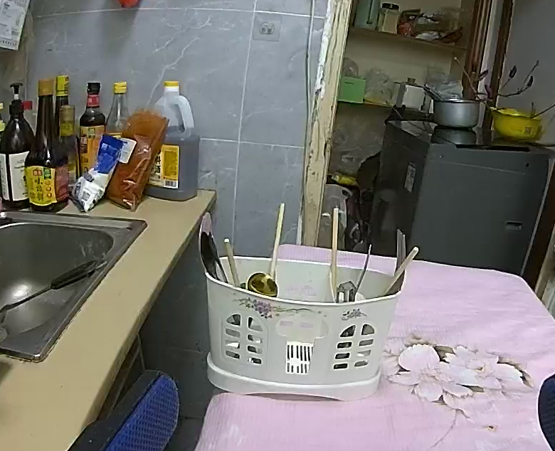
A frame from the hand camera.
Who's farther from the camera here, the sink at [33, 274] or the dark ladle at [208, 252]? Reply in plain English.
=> The sink is more distant.
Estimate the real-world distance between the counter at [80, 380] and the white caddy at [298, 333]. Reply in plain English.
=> Best guess: 24.0 cm.
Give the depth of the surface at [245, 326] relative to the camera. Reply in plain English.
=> It's roughly 40.3 cm from the lens.
